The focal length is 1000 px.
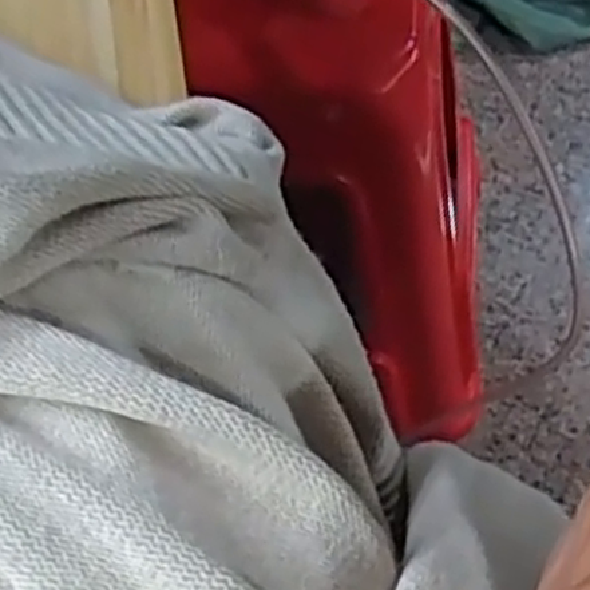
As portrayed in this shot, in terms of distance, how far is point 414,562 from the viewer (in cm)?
30.5

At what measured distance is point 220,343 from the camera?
13.37 inches

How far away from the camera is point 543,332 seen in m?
1.153

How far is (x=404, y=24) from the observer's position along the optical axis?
0.780 meters

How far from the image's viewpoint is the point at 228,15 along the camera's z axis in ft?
2.514

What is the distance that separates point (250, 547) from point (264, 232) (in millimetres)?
137

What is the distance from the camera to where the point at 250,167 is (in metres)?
0.379

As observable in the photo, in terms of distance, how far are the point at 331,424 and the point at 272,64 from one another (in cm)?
42.5

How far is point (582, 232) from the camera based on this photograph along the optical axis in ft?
4.006

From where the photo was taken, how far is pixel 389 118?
2.467 feet

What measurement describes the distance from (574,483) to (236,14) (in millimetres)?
611

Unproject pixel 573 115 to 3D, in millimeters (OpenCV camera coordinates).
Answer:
(371, -239, 1305)

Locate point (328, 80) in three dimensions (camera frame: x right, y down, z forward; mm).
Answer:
(26, -154, 731)

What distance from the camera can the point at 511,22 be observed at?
4.423 feet

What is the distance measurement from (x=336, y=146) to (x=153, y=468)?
50.3 cm

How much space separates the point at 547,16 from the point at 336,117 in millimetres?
723

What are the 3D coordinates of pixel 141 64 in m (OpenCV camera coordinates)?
(-0.065, -0.099, 0.450)
